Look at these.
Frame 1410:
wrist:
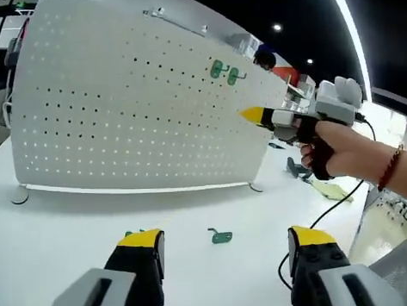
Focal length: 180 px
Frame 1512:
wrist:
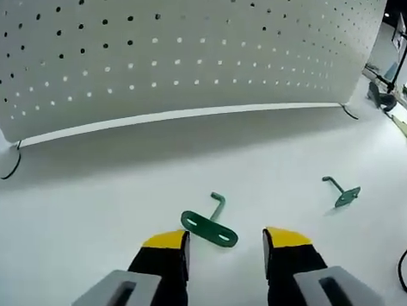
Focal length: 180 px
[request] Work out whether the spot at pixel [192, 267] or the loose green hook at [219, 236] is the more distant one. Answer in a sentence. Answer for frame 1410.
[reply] My answer is the loose green hook at [219, 236].
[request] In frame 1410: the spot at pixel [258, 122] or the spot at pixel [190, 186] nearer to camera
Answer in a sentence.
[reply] It's the spot at pixel [258, 122].
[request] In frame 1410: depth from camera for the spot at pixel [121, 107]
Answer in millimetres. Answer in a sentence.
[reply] The spot at pixel [121, 107] sits about 310 millimeters away.
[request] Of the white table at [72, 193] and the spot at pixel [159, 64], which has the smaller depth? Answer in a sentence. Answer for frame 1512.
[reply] I'd say the white table at [72, 193].
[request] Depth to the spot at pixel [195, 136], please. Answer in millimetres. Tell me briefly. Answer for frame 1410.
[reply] Roughly 427 millimeters from the viewpoint.
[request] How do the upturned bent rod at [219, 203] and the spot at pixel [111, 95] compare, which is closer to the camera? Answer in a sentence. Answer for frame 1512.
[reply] That would be the upturned bent rod at [219, 203].
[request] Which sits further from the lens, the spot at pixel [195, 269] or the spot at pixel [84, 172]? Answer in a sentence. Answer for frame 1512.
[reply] The spot at pixel [84, 172] is the farther one.
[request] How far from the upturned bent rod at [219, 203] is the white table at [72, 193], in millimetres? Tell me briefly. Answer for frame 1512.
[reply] 142 millimeters or so.
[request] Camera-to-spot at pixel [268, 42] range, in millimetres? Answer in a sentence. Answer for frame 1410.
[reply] The depth is 3561 millimeters.
